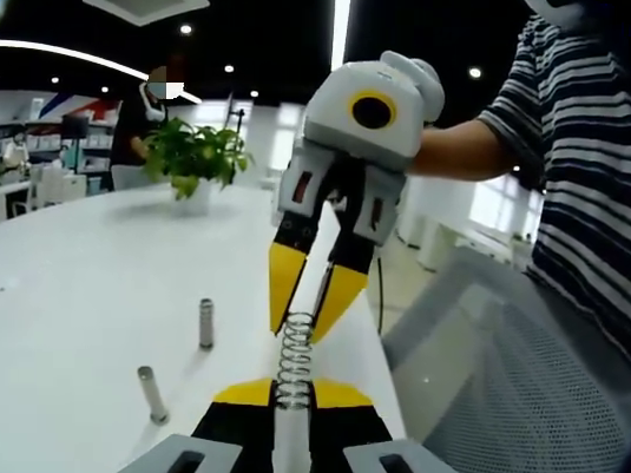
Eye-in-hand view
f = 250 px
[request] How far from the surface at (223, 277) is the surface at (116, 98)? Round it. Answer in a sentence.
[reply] A string stretched from the surface at (116, 98) to the surface at (223, 277) would measure 5.2 metres.
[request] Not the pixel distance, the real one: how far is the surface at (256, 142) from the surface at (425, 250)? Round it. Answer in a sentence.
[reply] The distance of the surface at (256, 142) from the surface at (425, 250) is about 3.5 metres.
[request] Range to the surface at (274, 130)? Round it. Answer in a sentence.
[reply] The surface at (274, 130) sits 4.4 metres from the camera.
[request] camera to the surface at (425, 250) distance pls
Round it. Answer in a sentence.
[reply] The surface at (425, 250) has a depth from the camera of 3.6 metres.
